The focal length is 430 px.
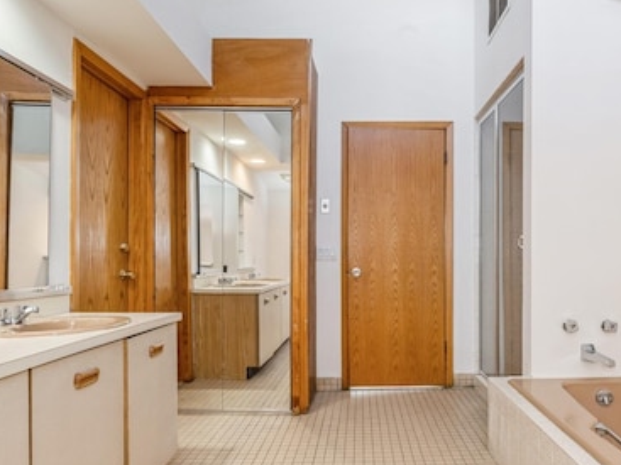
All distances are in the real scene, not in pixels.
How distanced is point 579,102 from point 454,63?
1.50m

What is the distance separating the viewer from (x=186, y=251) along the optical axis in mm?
2941

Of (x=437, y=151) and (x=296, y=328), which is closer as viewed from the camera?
(x=296, y=328)

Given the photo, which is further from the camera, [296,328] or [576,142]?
[296,328]

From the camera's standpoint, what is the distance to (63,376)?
1386mm

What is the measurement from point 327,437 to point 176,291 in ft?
4.42

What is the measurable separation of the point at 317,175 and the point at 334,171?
0.43ft

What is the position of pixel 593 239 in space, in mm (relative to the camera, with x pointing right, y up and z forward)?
(1354, -32, 1891)

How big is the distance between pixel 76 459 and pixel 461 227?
2.68 meters

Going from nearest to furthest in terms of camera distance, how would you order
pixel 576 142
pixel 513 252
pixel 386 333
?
pixel 576 142, pixel 513 252, pixel 386 333

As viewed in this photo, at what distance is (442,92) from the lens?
3.26 m

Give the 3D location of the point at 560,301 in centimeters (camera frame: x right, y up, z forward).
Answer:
(120, -33, 191)

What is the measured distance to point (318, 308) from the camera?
130 inches

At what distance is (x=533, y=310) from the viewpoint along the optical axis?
1925 millimetres

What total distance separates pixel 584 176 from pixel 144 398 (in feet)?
7.08

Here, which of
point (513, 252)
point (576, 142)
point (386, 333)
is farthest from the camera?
point (386, 333)

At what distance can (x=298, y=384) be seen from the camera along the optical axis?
2741 mm

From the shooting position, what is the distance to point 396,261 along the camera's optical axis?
10.7ft

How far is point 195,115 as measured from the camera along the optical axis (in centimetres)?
296

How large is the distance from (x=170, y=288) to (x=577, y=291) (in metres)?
2.41

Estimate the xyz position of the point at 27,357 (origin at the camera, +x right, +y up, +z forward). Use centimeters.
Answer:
(-72, -33, 124)

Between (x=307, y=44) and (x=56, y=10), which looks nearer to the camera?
(x=56, y=10)

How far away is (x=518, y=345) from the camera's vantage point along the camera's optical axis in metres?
2.42
